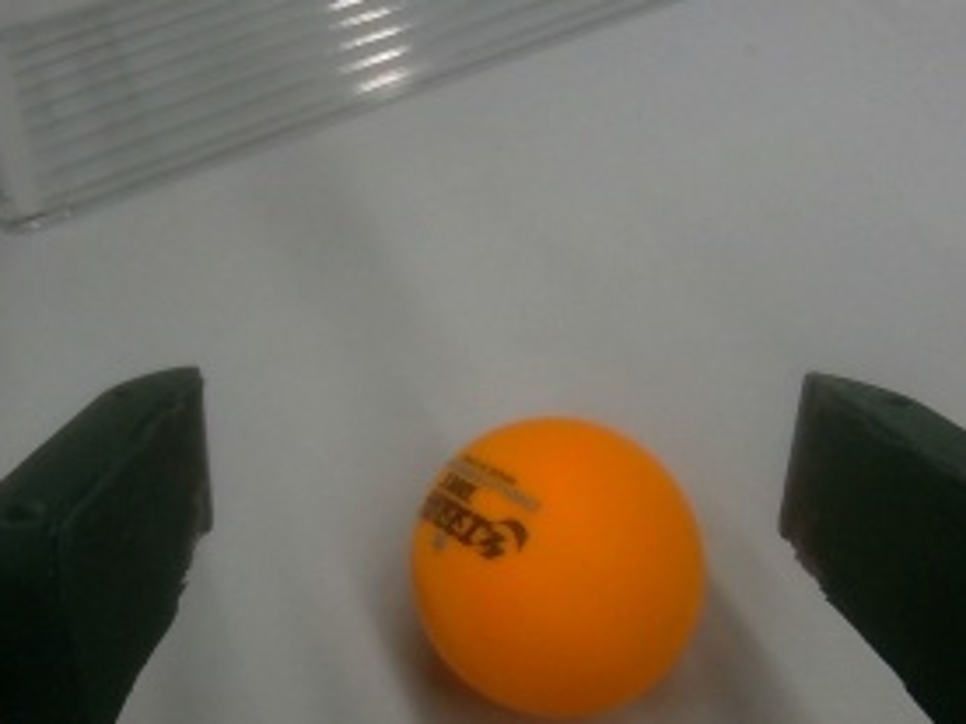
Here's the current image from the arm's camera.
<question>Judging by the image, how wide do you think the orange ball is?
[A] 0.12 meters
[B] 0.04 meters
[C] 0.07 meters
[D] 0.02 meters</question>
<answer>B</answer>
